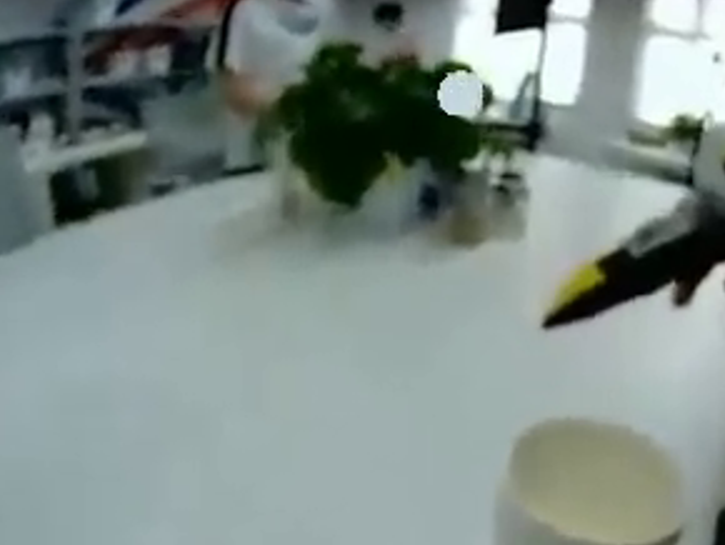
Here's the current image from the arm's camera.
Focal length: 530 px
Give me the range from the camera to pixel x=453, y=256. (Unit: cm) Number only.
75.2
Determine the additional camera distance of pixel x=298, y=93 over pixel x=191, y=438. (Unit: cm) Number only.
39.3
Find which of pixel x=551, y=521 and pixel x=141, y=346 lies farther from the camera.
pixel x=141, y=346
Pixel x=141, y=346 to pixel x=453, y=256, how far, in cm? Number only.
44.0
